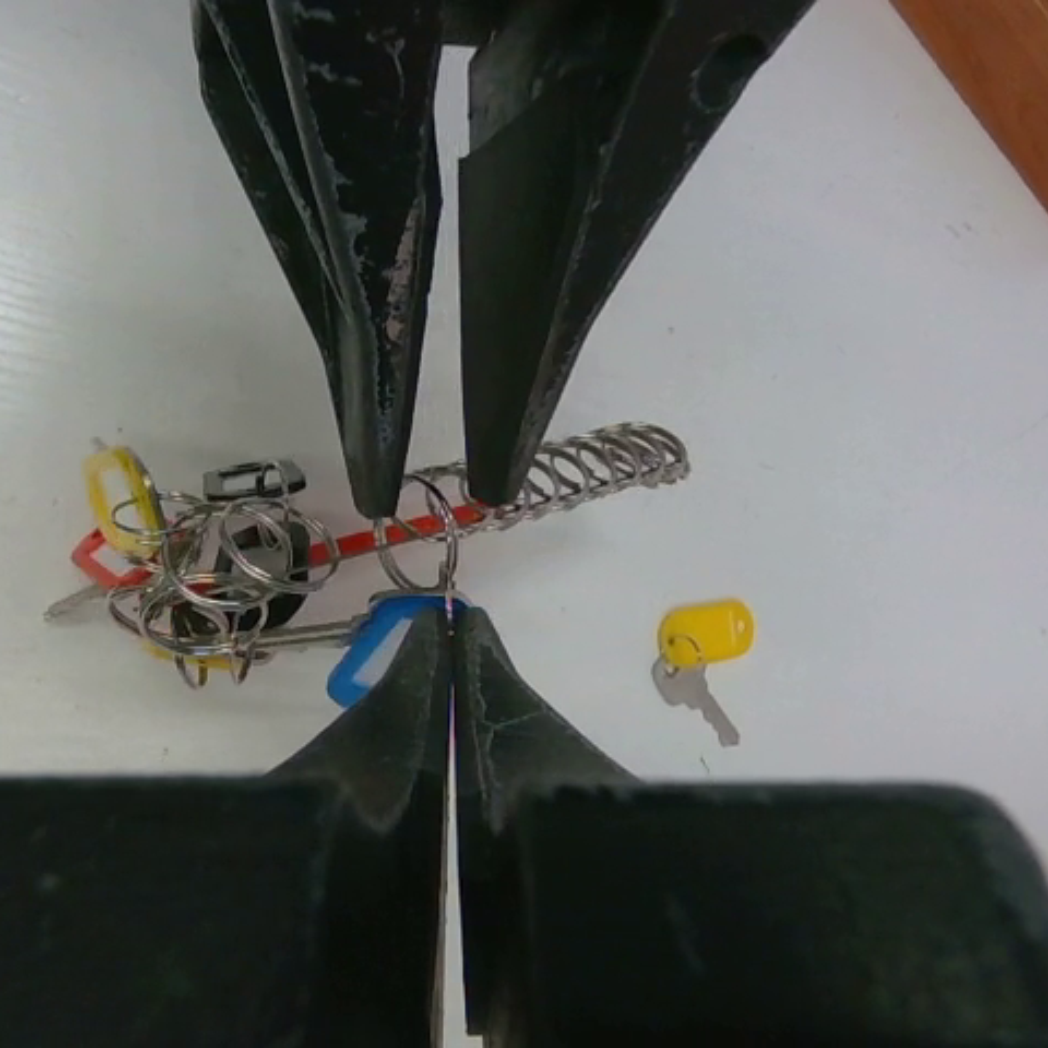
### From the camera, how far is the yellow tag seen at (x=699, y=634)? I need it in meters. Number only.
0.320

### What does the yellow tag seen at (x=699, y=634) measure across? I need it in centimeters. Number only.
2.2

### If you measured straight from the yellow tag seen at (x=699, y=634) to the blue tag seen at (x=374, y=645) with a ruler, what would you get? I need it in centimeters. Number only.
19.5

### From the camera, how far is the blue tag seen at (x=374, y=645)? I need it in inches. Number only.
6.1

